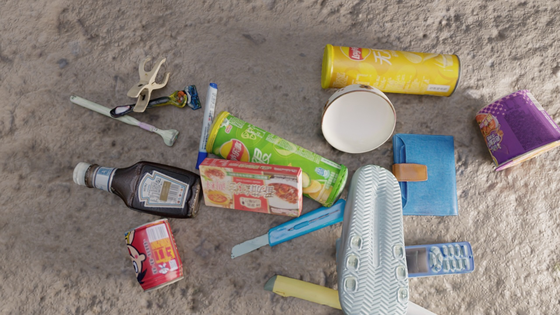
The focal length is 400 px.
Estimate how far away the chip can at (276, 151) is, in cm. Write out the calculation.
Opposite edges: (210, 127), (343, 189)
Actual size across the view ≈ 22.8 cm
Apparent size = sqrt((343 - 210)^2 + (189 - 127)^2) = 147 px
Distance from the camera = focal length * actual size / apparent size = 400 * 22.8 / 147 = 62.0 cm
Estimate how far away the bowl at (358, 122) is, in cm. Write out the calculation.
Opposite edges: (321, 118), (396, 118)
Actual size across the view ≈ 11.9 cm
Apparent size = 396 - 321 = 75 px
Distance from the camera = focal length * actual size / apparent size = 400 * 11.9 / 75 = 63.5 cm
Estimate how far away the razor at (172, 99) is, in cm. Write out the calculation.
Opposite edges: (112, 116), (197, 92)
Actual size across the view ≈ 14.4 cm
Apparent size = sqrt((197 - 112)^2 + (116 - 92)^2) = 88 px
Distance from the camera = focal length * actual size / apparent size = 400 * 14.4 / 88 = 65.5 cm
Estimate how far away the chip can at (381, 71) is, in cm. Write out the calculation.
Opposite edges: (321, 65), (460, 75)
Actual size across the view ≈ 22.6 cm
Apparent size = sqrt((460 - 321)^2 + (75 - 65)^2) = 139 px
Distance from the camera = focal length * actual size / apparent size = 400 * 22.6 / 139 = 65.0 cm
